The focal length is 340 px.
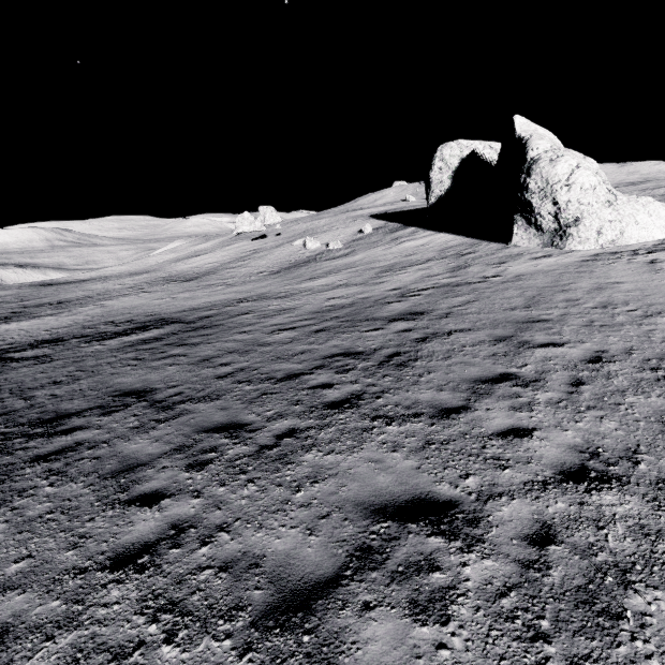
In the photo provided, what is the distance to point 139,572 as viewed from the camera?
3.98 m

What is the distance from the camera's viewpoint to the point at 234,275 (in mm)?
36660

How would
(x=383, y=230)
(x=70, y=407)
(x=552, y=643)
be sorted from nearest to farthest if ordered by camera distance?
(x=552, y=643) → (x=70, y=407) → (x=383, y=230)

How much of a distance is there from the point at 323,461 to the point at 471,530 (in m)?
2.33

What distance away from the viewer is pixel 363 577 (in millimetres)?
3603

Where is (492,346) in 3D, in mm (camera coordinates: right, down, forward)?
(4212, 373, 8960)

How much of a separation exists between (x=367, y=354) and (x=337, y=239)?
33.3 m

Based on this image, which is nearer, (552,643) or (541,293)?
(552,643)

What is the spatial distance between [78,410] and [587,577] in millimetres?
10598

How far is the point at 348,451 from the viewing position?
568 cm

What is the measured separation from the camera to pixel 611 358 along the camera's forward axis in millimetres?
7578

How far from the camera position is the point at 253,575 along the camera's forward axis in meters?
3.77

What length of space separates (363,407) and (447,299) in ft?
27.7

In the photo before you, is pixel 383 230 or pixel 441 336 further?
pixel 383 230

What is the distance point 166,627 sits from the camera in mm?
3349

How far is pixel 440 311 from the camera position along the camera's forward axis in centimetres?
1260

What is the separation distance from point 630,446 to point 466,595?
362 centimetres

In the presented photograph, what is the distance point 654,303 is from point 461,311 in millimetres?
5540

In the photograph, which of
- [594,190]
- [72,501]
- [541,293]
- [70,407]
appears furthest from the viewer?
[594,190]

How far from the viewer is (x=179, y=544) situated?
429 cm

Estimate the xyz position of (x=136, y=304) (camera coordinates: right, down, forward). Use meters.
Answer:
(-16.84, -2.47, 29.74)

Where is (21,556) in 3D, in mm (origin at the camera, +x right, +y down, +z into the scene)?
(-3926, 2827, 4404)

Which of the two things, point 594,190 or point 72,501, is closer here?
point 72,501
